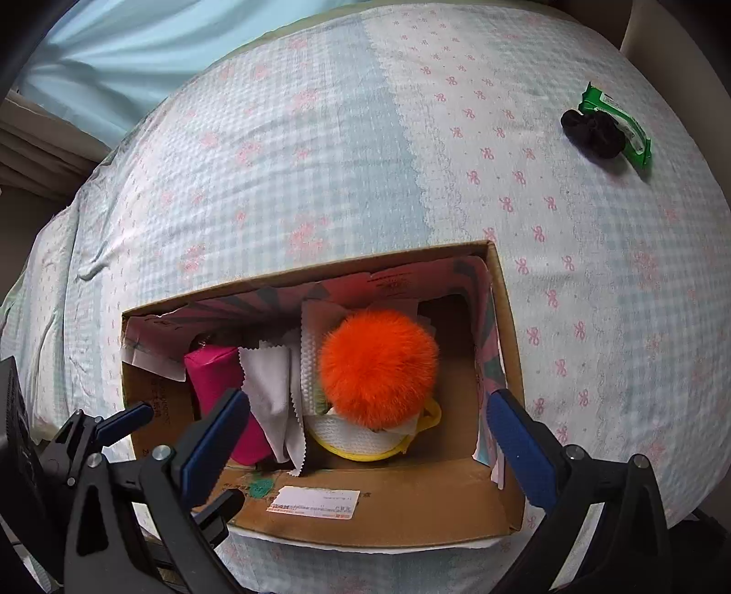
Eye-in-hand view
In camera coordinates, the open cardboard box near 411,507 has a depth of 15.0 centimetres.
The pink pouch near 215,384 is at a depth of 18.8 centimetres.
The camera is separated from the bedsheet near 320,160 by 27.3 centimetres.
As for the fluffy orange pompom near 377,366 and the spot at pixel 253,271, the farther away is the spot at pixel 253,271.
The distance from the camera to the white pinked cloth near 270,393 is 19.3 centimetres.
Between the spot at pixel 381,278 and the spot at pixel 236,323, the more distant from the lens is the spot at pixel 236,323.
